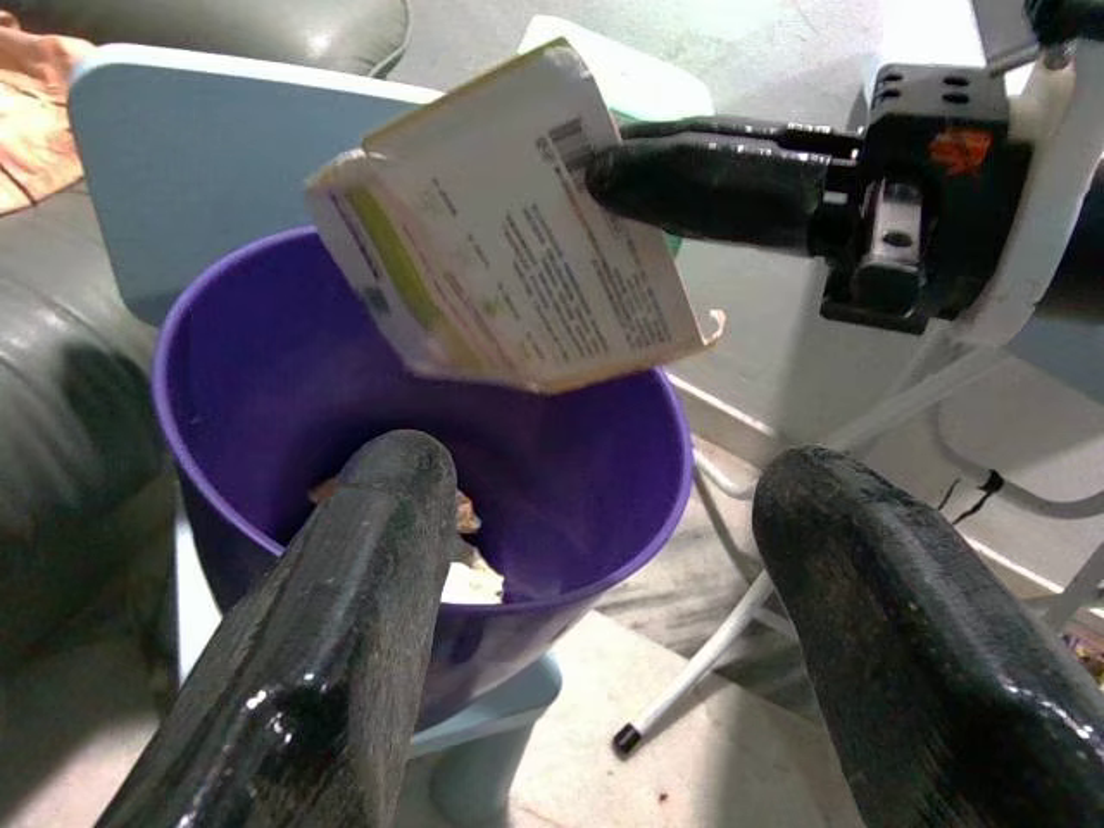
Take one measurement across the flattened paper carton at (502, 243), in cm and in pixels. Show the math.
True size ~ 11.6 cm
Endpoints: (428, 103), (578, 387)
Apparent size = sqrt((578 - 428)**2 + (387 - 103)**2) = 321 px
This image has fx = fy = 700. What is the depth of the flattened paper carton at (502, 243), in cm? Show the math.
Distance from the camera = focal length * true size / apparent size = 700 * 11.6 / 321 = 25.3 cm
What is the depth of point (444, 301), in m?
0.280
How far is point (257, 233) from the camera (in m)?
0.486
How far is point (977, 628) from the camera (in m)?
0.059
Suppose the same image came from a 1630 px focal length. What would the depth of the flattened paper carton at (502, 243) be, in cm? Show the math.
Distance from the camera = focal length * true size / apparent size = 1630 * 11.6 / 321 = 58.9 cm
